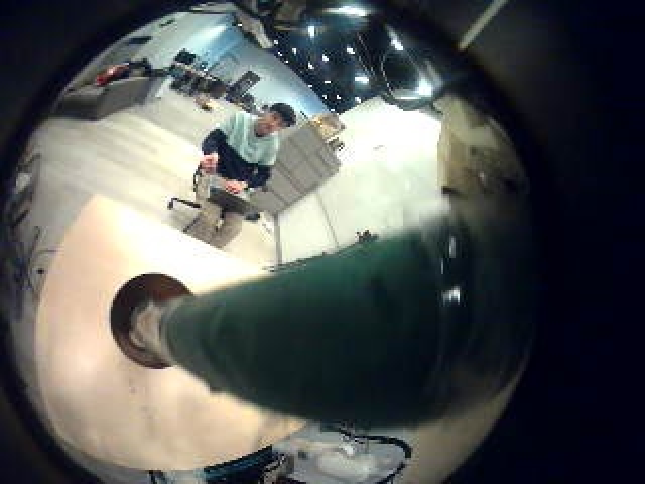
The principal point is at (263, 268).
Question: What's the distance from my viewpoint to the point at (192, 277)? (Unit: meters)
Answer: 0.448 meters.

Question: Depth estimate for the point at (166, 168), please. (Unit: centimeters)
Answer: 127.7 centimeters.

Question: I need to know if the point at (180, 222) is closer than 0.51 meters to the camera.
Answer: No.

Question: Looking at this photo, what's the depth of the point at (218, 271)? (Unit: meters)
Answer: 0.532 meters.

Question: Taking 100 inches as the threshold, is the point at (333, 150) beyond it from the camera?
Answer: No.

